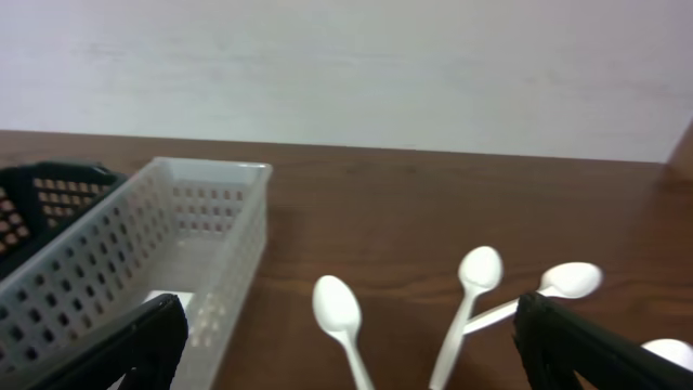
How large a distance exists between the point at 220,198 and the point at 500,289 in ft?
0.96

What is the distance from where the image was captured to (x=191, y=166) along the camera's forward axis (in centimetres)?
34.6

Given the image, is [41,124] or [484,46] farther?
[41,124]

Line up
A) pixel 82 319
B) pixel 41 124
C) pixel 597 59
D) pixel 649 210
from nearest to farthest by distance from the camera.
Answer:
pixel 82 319 → pixel 649 210 → pixel 597 59 → pixel 41 124

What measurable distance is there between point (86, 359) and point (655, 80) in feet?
2.43

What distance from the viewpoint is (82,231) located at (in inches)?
10.25

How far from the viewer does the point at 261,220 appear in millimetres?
342

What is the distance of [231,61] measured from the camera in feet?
1.79

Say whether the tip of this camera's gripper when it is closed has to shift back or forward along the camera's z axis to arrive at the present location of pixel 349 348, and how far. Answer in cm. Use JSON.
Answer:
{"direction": "forward", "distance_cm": 17.7}

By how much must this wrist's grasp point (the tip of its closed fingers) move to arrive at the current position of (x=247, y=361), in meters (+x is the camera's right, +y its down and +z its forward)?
(-0.072, 0.092, 0.169)

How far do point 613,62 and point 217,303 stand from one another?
0.64 meters

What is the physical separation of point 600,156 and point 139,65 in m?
0.79

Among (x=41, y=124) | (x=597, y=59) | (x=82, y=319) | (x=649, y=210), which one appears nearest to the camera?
(x=82, y=319)

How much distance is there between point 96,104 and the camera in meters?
0.59

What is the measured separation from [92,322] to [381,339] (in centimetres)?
22.9

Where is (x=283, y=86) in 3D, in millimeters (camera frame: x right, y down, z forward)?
(-97, -173, 565)

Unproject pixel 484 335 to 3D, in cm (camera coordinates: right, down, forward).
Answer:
(11.8, 11.8, 29.1)

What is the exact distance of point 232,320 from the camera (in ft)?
0.95

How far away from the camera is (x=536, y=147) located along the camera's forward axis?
1.989ft

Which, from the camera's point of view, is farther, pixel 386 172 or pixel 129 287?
pixel 386 172

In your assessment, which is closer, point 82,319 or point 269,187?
point 82,319

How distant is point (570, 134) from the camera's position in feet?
1.94

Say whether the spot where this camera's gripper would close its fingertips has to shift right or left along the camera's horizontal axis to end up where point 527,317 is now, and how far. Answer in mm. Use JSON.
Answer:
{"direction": "right", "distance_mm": 47}

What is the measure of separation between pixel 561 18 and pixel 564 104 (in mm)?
133

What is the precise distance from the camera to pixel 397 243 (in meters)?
0.39

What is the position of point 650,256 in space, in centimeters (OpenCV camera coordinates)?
(34.2, 7.0, 38.8)

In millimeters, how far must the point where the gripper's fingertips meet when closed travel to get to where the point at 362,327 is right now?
215
